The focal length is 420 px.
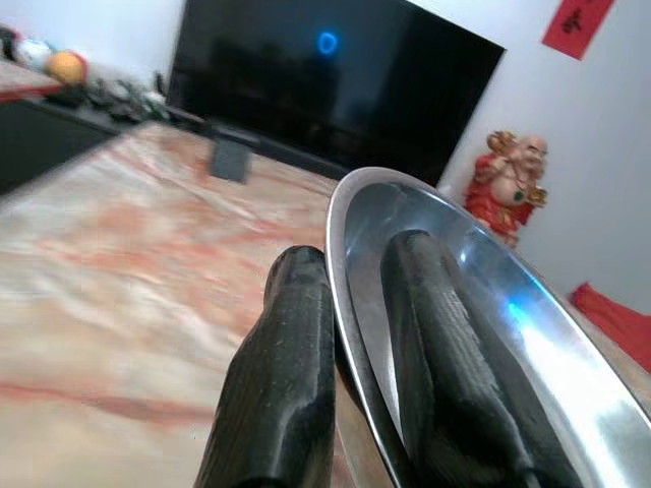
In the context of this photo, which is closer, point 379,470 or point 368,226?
point 379,470

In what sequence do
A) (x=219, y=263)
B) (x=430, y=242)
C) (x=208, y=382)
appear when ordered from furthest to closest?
(x=219, y=263), (x=208, y=382), (x=430, y=242)

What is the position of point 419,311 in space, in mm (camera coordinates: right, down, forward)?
(15, 11, 69)

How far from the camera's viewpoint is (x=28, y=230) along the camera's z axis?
38.5 cm

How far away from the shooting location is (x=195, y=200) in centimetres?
58.3

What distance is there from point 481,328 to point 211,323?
0.328 m

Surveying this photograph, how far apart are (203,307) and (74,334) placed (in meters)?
0.107

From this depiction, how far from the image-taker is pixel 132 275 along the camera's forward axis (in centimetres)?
38.2

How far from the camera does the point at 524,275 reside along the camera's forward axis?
8.38 inches

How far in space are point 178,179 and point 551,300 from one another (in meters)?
0.564

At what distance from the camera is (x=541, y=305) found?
0.211 meters

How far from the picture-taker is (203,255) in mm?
458

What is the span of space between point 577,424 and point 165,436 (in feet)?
0.748

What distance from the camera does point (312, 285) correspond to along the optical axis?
7.9 cm

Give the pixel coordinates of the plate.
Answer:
[489, 315]

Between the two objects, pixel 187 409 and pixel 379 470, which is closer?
pixel 379 470

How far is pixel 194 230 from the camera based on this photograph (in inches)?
19.84

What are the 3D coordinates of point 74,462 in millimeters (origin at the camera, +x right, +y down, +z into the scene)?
(-139, 119, 224)
